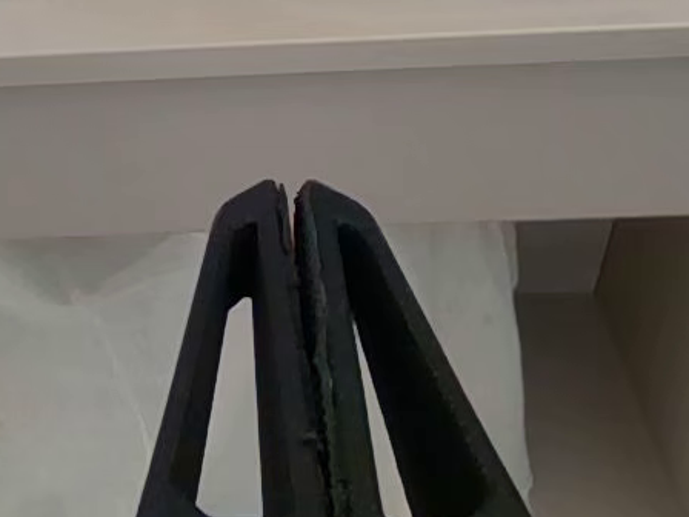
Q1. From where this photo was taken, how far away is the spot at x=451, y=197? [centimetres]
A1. 46.4

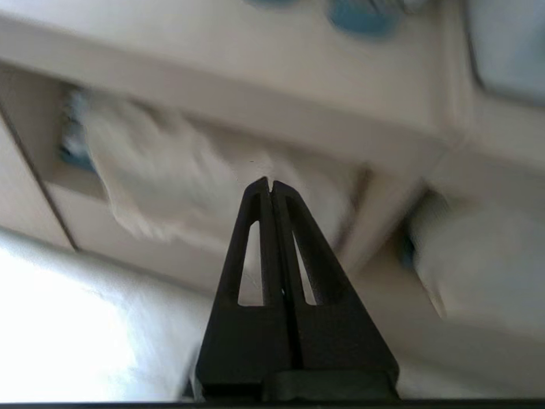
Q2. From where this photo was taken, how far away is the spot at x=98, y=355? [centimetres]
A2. 111.5

